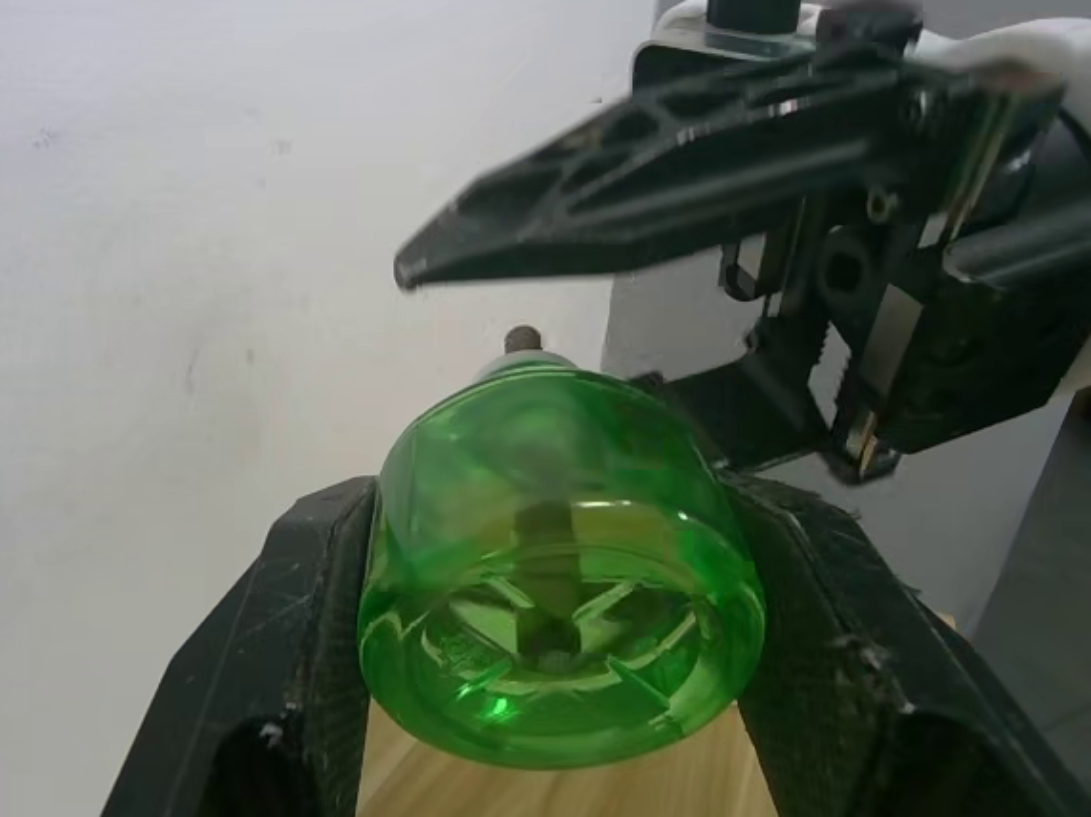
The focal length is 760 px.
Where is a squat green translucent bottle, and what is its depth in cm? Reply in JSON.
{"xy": [562, 602], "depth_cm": 7.5}
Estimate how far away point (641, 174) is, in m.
0.084
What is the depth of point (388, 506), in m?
0.082
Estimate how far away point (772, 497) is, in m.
0.081
